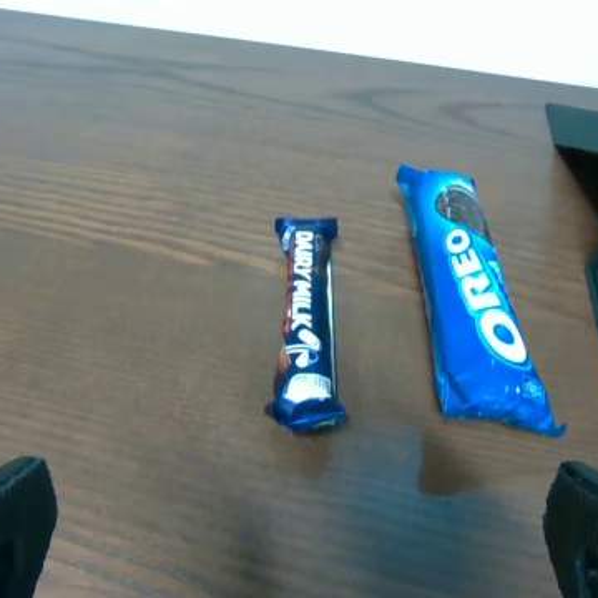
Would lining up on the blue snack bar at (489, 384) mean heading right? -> yes
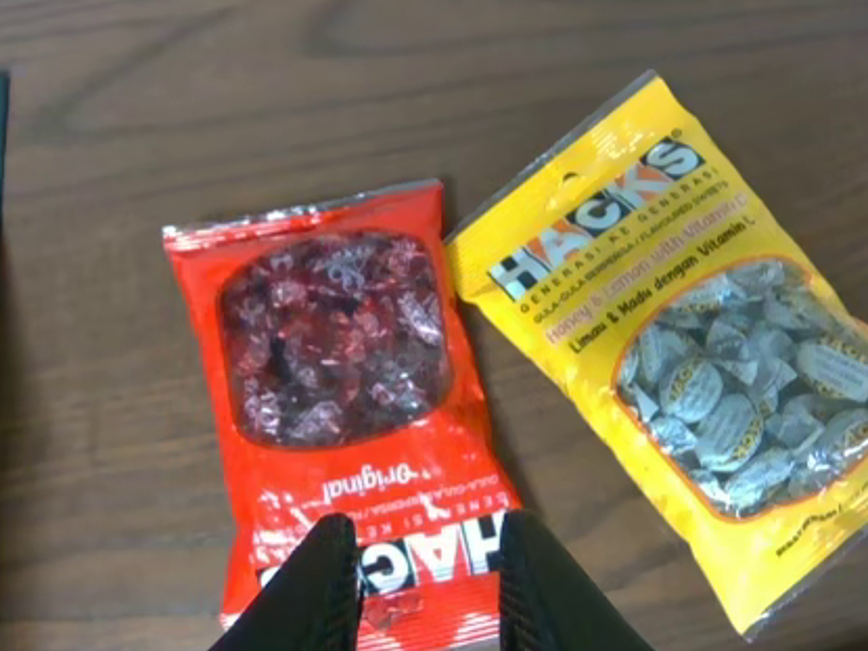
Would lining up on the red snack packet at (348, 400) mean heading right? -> no
